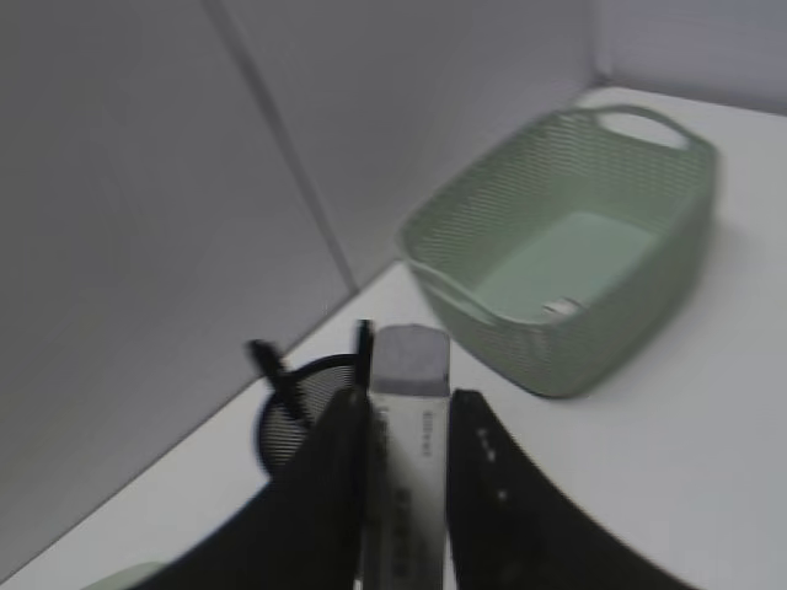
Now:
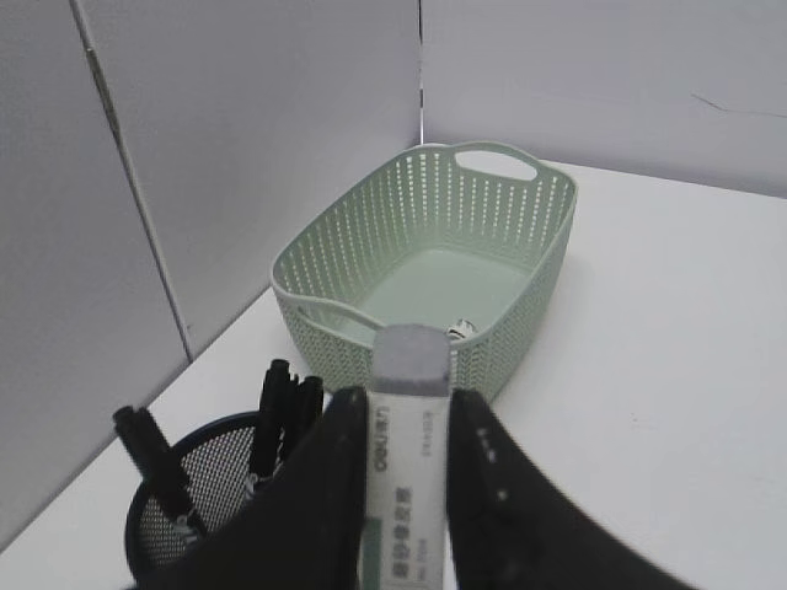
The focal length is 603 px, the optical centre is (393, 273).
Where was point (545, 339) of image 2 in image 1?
[680, 320]
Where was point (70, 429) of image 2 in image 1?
[253, 335]
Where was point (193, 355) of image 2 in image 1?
[358, 286]
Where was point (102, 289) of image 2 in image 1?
[278, 232]
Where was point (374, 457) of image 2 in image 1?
moved
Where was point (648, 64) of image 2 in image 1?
out of view
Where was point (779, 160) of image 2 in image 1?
out of view
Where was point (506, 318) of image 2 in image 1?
[599, 302]
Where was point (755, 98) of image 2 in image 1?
out of view
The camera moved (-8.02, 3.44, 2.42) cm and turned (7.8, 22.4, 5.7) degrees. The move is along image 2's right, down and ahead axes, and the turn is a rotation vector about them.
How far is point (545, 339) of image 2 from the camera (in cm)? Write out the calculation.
In image 1: (680, 320)
Lens distortion: small
Corrected for the turn = (680, 320) rotated by (-7.8, -22.4, -5.7) degrees = (434, 381)
Parallax in x = 434 - 545 = -111 px
Pixels from centre = 434 - 393 = 41 px
Depth = (focal length * move right - pixels from centre * move ahead) / parallax = (603 * (-8.02) - 41 * 2.42) / (-111) = (-4836.06 - 99.22) / (-111) = -4935.28 / (-111) = 44.5 cm
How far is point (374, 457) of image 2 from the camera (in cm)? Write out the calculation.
In image 1: it moved, so can't triangulate
Estimated depth ~ 10.4 cm
